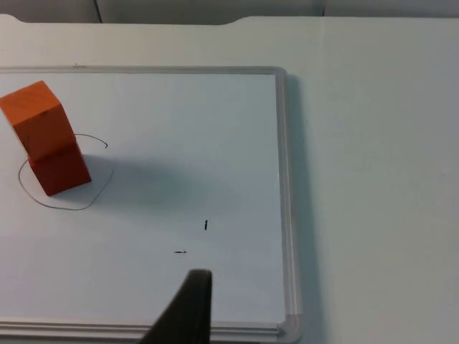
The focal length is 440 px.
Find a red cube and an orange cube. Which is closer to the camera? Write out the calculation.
Red cube: at (61, 171), depth: about 46.0 cm
Orange cube: at (32, 109), depth: about 41.3 cm
Comparison: 41.3 < 46.0
Closer to the camera: orange cube
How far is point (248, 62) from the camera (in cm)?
64.6
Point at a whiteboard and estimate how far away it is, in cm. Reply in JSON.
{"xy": [191, 152], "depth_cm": 51.6}
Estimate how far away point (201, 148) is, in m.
0.520
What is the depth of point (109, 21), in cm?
80.3
